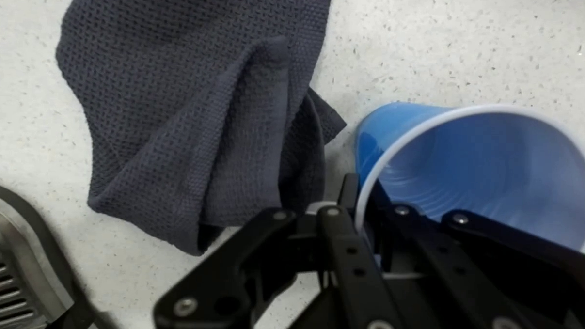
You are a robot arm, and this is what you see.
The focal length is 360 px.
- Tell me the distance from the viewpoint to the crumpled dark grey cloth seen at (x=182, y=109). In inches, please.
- approx. 8.5 in
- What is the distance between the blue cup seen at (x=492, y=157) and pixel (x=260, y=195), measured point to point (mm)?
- approx. 126 mm
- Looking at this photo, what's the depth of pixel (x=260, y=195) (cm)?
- approx. 18.9 cm
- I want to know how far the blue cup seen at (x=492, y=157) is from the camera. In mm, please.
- approx. 192 mm
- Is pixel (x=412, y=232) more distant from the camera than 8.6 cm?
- yes
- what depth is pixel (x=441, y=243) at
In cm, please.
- approx. 10.0 cm
